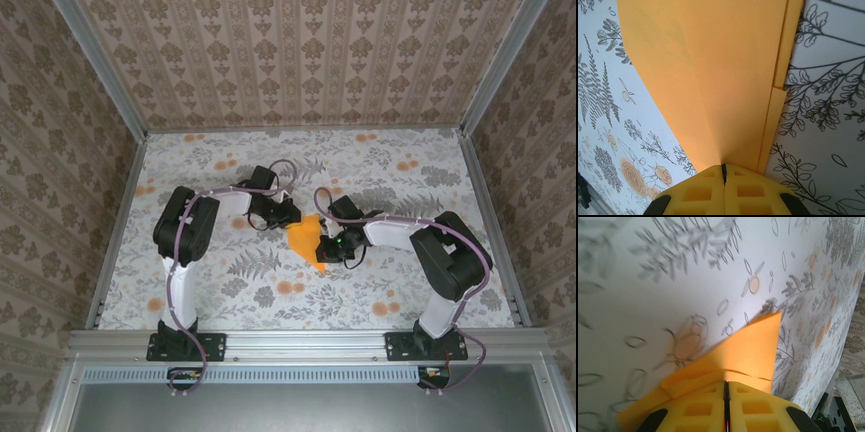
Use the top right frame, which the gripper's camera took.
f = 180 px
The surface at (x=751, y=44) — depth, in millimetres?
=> 62 millimetres
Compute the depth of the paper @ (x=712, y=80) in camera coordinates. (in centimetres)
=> 7.6 centimetres
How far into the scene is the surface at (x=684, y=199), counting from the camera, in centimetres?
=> 6.3 centimetres
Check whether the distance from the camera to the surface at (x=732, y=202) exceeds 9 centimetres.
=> No
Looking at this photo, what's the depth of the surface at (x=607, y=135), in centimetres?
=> 17.1 centimetres
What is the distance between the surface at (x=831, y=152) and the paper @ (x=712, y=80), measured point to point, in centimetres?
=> 5.3 centimetres
